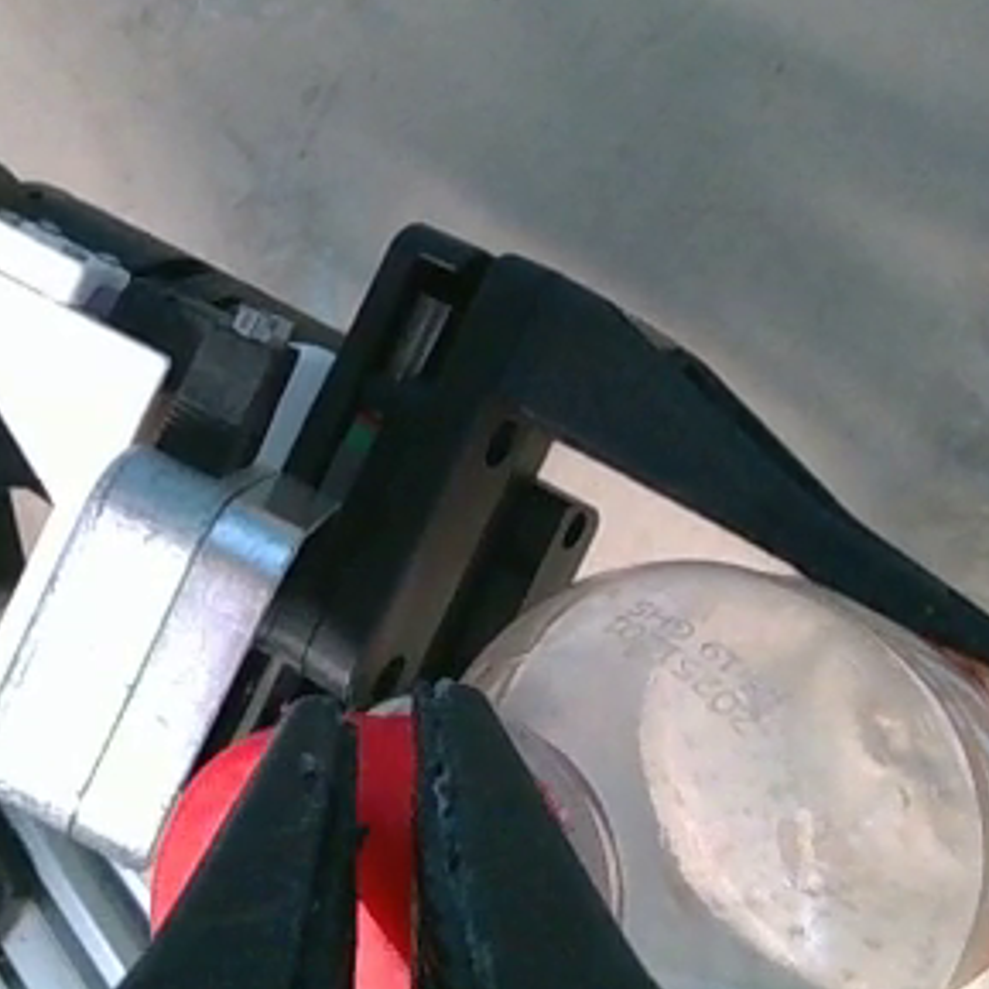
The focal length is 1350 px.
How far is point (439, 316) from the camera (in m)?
0.20
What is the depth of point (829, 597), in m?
0.17
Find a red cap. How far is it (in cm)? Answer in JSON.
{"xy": [395, 915], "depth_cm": 8.7}
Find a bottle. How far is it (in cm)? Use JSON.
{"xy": [836, 809], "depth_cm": 15.5}
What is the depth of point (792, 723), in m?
0.16
